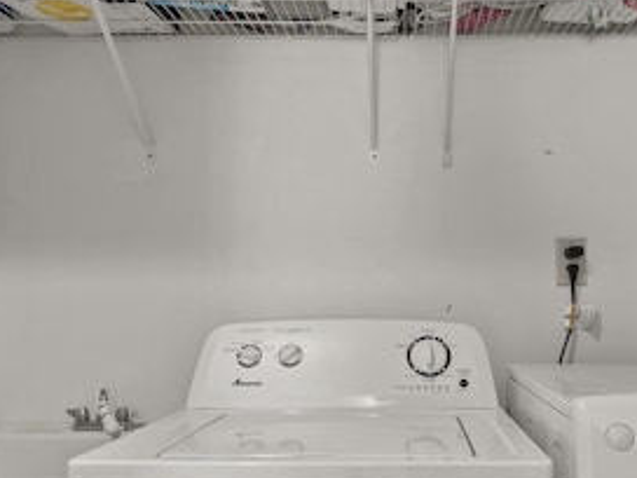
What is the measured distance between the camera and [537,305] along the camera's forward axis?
5.86 feet

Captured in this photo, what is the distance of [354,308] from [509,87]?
2.26 ft

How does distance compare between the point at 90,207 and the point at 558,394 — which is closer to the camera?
the point at 558,394

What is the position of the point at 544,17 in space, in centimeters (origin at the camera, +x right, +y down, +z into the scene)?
(54, -52, 173)

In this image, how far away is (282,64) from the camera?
75.2 inches

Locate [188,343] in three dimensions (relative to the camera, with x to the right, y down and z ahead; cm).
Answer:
(-33, 27, 188)

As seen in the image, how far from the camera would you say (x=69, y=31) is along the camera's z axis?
1.93 meters

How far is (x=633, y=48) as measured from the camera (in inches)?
71.5

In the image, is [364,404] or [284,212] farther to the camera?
[284,212]

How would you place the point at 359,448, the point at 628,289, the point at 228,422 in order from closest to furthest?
the point at 359,448, the point at 228,422, the point at 628,289

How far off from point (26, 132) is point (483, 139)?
3.82 ft

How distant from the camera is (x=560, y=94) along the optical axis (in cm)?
183

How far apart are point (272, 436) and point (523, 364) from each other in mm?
744

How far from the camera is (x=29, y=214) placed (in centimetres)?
195

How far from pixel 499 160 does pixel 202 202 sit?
768mm

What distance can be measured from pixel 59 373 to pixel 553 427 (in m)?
1.30

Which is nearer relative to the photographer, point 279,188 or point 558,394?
point 558,394

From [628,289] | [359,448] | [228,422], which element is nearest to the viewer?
[359,448]

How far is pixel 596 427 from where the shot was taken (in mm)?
933

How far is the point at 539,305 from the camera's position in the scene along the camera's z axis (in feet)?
5.86

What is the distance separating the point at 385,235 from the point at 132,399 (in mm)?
774

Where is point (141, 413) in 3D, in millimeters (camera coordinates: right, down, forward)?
(-448, 455, 1880)

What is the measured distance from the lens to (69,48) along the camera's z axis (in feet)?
6.48
